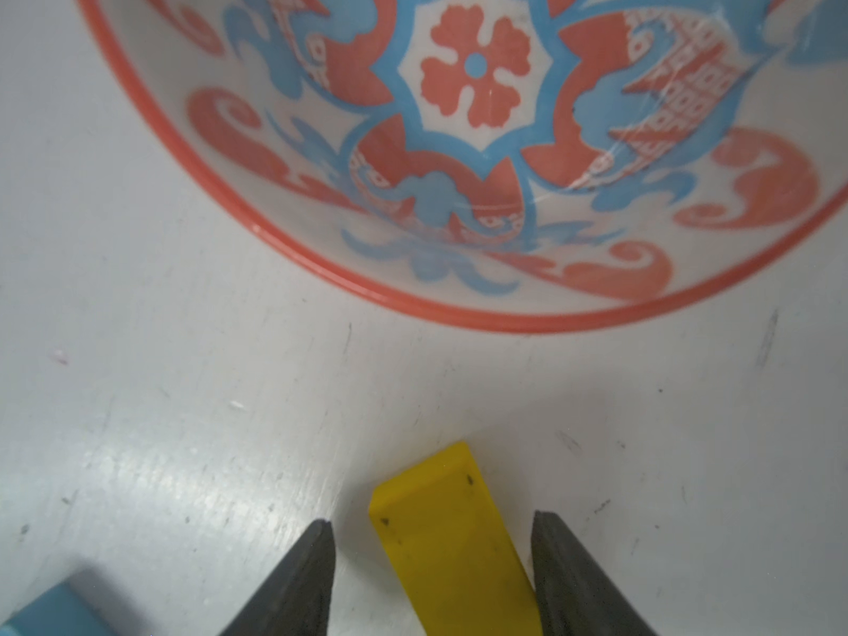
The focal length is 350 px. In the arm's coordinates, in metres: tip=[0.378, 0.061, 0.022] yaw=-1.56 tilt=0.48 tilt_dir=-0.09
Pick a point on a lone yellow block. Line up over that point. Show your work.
Lone yellow block: pixel (454, 544)
Spot straight below the gripper: (425, 536)
Error right in the picture: about 0.007 m
Error up in the picture: about 0.001 m
Picture right, in the arm's axes = (cos(yaw), sin(yaw)) = (cos(-1.56), sin(-1.56)) = (0.011, -1.000)
Picture up, in the arm's axes = (-sin(yaw), cos(yaw)) = (1.000, 0.011)
Move = error right * picture right + error up * picture up = 0.007 * (0.011, -1.000) + 0.001 * (1.000, 0.011) = (0.001, -0.007) m
Target = tip + move = (0.378, 0.061) + (0.001, -0.007) = (0.379, 0.054) m
Length of the move = sqrt(0.001^2 + (-0.007)^2) = 0.007 m
Lined up before moving (within 0.02 m)? 0.007 < 0.02, so yes
